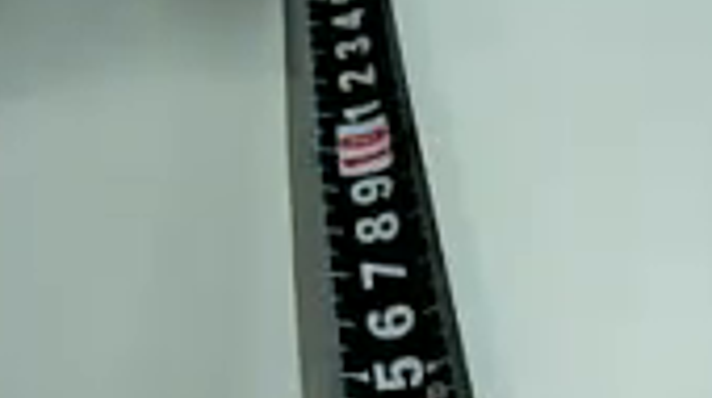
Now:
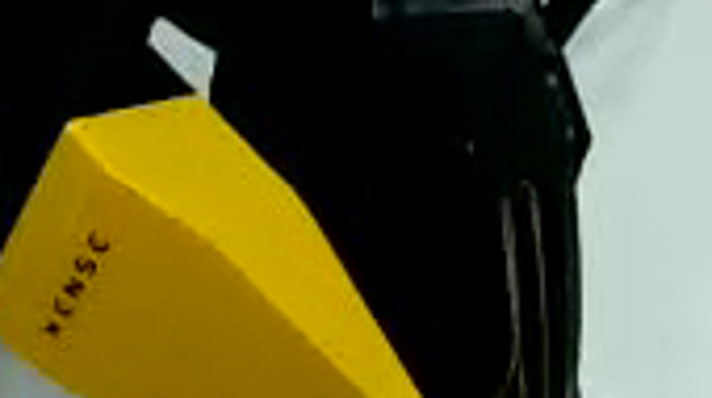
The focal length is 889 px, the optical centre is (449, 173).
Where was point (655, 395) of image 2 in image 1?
out of view
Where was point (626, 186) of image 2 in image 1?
out of view
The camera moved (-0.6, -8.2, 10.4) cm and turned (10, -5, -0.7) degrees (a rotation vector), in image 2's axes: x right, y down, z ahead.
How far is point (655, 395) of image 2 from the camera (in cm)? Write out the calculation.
Match in image 1: out of view, so can't triangulate
Depth ≈ 16.8 cm
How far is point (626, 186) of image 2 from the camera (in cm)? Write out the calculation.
Match in image 1: out of view, so can't triangulate
Depth ≈ 21.5 cm
